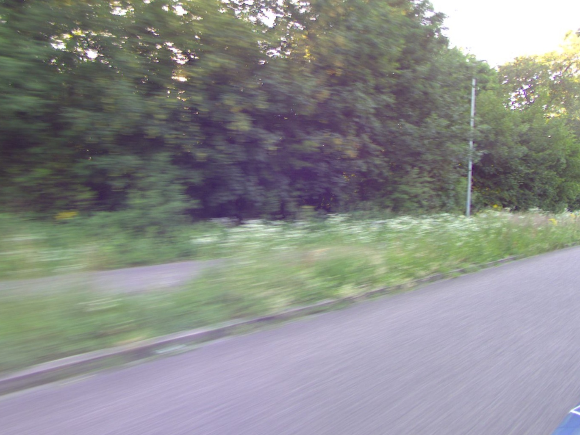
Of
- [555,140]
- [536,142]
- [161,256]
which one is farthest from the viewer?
[555,140]

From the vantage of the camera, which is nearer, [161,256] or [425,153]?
[161,256]

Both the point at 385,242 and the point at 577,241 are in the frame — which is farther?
the point at 577,241

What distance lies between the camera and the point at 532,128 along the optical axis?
31.4 meters

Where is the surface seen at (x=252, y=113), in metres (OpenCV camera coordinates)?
(-1.20, -3.16, 13.16)

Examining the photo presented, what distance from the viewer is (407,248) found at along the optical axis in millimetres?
9312

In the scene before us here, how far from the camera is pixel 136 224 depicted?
33.3ft

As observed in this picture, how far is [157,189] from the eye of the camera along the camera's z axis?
10.9 metres

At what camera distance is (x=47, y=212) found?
37.1 ft

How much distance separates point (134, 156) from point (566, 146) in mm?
30576

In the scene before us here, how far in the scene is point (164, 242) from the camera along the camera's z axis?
10.6m

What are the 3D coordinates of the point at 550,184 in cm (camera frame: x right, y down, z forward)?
(1906, -240, 3320)

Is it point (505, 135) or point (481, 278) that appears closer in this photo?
point (481, 278)

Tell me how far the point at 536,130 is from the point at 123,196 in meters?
29.8

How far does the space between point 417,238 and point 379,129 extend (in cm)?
902

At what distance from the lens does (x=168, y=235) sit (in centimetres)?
1072

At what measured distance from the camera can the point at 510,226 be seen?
13.3 metres

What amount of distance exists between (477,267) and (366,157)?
7.73 metres

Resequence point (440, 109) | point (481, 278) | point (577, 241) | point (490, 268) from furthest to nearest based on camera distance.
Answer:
point (440, 109)
point (577, 241)
point (490, 268)
point (481, 278)

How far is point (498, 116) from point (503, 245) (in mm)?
19584

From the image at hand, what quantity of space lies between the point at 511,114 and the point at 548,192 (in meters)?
6.50

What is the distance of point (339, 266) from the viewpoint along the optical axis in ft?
23.6

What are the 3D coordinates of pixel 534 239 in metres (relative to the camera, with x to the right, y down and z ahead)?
(7.59, 0.63, 14.11)
